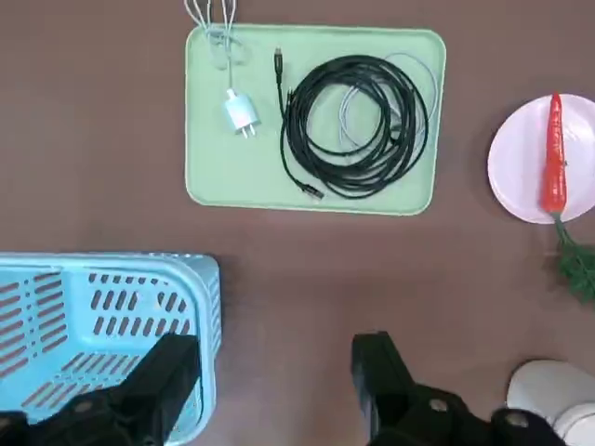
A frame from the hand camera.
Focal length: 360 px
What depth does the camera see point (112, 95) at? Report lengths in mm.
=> Point (112, 95) sits about 549 mm away.
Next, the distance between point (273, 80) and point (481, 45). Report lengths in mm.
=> Roughly 302 mm.
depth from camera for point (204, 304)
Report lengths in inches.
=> 16.1 in from the camera.
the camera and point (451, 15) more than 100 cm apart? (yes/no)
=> no
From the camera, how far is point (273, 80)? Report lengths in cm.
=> About 53.4 cm from the camera.
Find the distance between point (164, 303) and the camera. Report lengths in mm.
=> It's roughly 601 mm from the lens.
